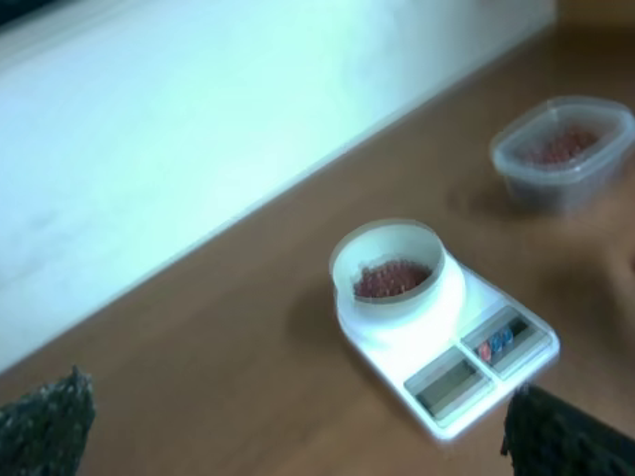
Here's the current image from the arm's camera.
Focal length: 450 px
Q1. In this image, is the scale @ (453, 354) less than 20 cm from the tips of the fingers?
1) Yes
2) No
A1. 2

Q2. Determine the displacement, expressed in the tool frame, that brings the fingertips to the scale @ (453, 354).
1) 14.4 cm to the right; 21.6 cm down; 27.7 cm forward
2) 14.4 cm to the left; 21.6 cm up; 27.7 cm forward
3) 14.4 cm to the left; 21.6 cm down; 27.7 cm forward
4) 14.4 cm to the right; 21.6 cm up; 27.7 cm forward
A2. 1

